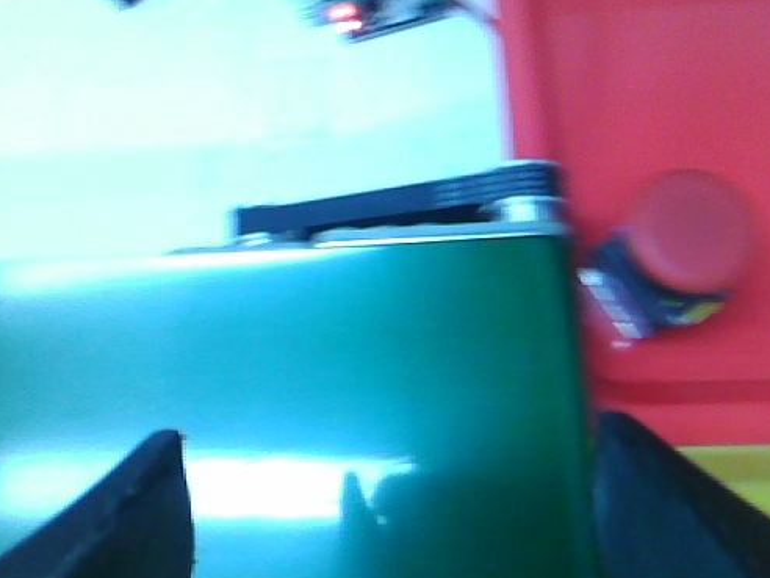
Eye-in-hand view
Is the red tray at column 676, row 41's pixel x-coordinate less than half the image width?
No.
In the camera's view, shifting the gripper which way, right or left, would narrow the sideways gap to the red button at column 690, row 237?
Right.
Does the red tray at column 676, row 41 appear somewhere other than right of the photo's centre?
No.
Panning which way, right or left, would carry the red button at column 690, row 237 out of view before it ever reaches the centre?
Left.
